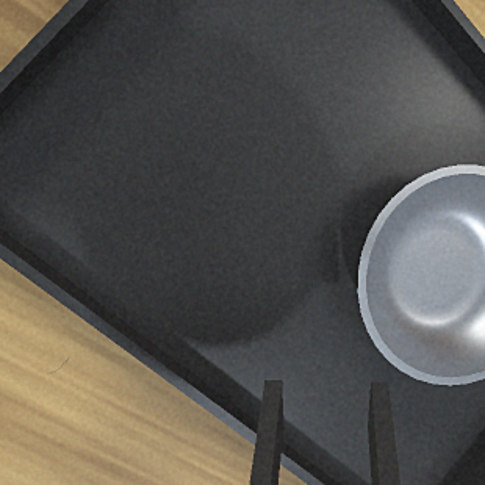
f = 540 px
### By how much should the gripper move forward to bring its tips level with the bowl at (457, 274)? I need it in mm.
68

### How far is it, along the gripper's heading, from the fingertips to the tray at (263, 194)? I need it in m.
0.065

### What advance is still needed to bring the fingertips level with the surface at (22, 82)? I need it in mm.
54

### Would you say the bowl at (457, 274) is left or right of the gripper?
right

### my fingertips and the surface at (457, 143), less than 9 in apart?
yes

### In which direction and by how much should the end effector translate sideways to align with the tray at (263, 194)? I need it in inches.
left: 0.9

